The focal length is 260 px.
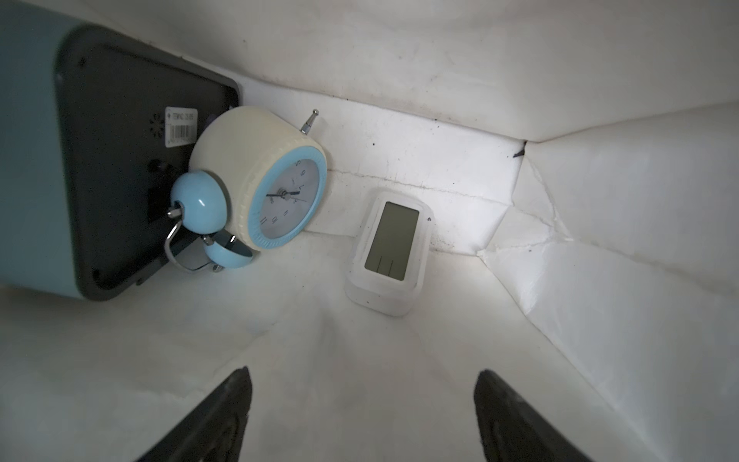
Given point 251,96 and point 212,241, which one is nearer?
point 212,241

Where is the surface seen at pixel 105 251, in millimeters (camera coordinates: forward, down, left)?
(108, 7, 106)

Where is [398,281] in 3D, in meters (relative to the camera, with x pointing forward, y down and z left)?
(0.177, 0.031, -0.025)

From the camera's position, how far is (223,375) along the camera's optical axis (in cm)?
12.1

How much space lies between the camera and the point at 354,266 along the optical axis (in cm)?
17.9

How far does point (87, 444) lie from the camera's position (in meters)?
0.083

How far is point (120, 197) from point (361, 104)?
6.62 inches

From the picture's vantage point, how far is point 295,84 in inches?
7.69

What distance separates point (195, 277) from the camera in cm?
16.8

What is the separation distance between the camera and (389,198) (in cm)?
21.3

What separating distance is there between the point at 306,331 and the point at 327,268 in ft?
0.163

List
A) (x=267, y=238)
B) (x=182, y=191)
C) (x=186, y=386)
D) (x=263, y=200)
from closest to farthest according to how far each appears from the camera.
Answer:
(x=186, y=386), (x=182, y=191), (x=263, y=200), (x=267, y=238)

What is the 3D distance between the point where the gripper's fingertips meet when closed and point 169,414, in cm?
7.6

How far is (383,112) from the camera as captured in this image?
0.217 m

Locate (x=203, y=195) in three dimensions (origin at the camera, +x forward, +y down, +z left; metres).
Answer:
(0.137, -0.018, 0.083)

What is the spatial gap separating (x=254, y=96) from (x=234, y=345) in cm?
16.8

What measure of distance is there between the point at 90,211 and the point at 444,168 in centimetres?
23.2

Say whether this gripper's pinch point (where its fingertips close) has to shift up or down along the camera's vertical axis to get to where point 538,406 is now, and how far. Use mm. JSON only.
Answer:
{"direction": "down", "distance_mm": 37}

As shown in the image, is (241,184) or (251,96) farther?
(251,96)

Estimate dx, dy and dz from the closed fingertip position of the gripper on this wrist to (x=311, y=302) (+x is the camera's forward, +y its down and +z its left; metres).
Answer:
(0.089, -0.005, 0.035)

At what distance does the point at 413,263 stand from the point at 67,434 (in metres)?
0.171

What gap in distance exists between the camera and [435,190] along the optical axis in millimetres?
245

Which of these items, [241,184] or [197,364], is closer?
[197,364]

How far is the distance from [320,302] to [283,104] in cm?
14.7

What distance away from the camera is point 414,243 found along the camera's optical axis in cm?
19.4

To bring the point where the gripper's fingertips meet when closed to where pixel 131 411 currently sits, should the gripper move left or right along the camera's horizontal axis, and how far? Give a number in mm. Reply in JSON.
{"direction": "left", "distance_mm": 85}

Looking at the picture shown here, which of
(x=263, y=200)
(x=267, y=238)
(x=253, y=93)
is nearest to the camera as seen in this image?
(x=263, y=200)
